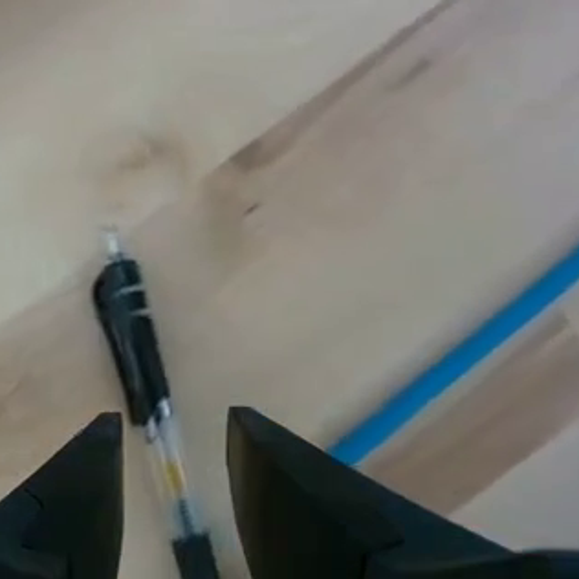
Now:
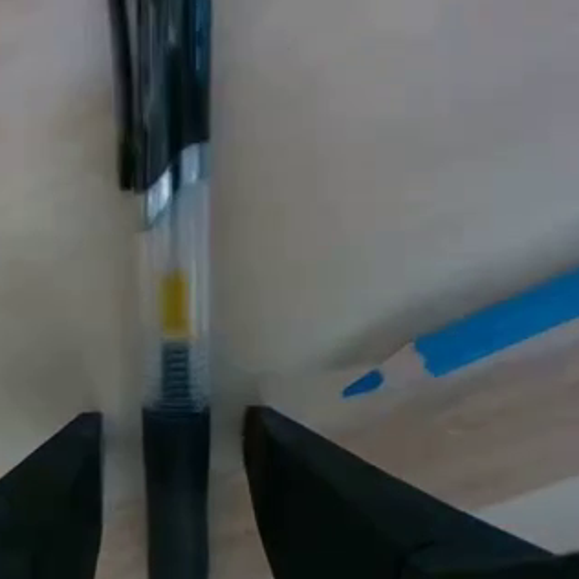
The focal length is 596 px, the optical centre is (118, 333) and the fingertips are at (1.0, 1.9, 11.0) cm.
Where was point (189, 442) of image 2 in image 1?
[201, 551]
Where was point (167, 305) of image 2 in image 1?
[170, 482]
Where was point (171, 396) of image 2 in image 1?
[186, 529]
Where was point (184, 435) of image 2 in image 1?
[197, 547]
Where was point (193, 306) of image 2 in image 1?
[183, 477]
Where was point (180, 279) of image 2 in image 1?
[173, 464]
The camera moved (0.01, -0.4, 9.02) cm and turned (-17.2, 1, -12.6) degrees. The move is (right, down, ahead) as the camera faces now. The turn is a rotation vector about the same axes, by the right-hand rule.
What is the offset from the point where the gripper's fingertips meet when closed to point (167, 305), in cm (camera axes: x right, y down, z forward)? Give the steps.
Match in image 1: (170, 482)
Lens distortion: small
With the camera's turn undone = (170, 482) rotated by (17.2, -1, 12.6) degrees = (145, 308)
Parallax in x = 145 - 167 = -22 px
Pixels from centre = 145 - 118 = 27 px
Depth = (focal length × move right - pixels from centre × move ahead) / parallax = (596 × 0.01 - 27 × 9.02) / (-22) = (5.96 - 243.54) / (-22) = -237.58 / (-22) = 10.8 cm
Right of the camera = (x - centre x) × depth / focal length = (167 - 118) × 10.8 / 596 = 0.9 cm
Down from the camera = (y - centre y) × depth / focal length = (305 - 333) × 10.8 / 596 = -0.5 cm
From the fingertips = (right, down, depth) - fingertips = (0.9, -0.5, 10.8) - (1.0, 1.9, 11.0) = (-0.1, -2.4, -0.2) cm
Between the fingers? no
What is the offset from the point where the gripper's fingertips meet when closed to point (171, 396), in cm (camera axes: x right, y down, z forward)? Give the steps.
Match in image 1: (186, 529)
Lens distortion: small
With the camera's turn undone = (186, 529) rotated by (17.2, -1, 12.6) degrees = (149, 353)
Parallax in y = 353 - 396 = -43 px
Pixels from centre = 353 - 333 = 20 px
Depth = (focal length × move down - pixels from centre × move ahead) / parallax = (596 × (-0.4) - 20 × 9.02) / (-43) = (-238.4 - 180.4) / (-43) = -418.8 / (-43) = 9.7 cm
Right of the camera = (x - centre x) × depth / focal length = (171 - 118) × 9.7 / 596 = 0.9 cm
Down from the camera = (y - centre y) × depth / focal length = (396 - 333) × 9.7 / 596 = 1.0 cm
From the fingertips = (right, down, depth) - fingertips = (0.9, 1.0, 9.7) - (1.0, 1.9, 11.0) = (-0.1, -0.9, -1.3) cm
Between the fingers? maybe
